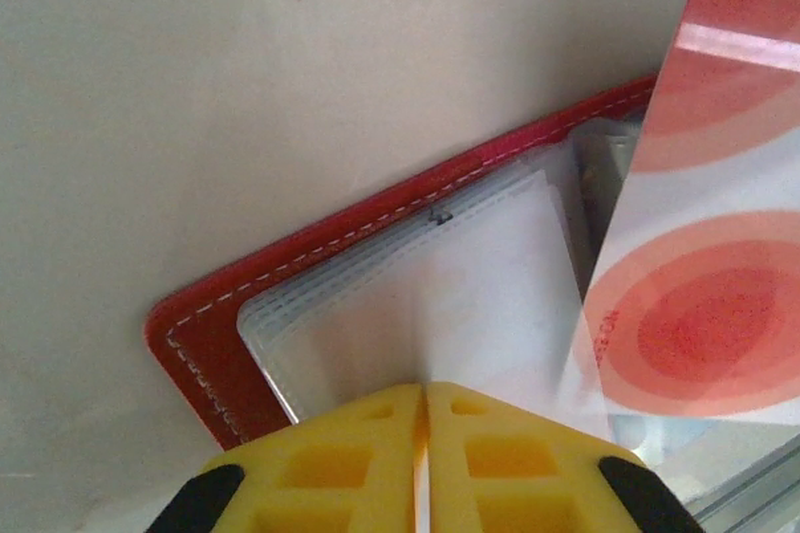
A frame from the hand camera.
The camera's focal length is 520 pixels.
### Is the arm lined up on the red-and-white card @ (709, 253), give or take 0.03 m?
nope

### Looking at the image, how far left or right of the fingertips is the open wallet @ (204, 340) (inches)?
left by 1.2 in

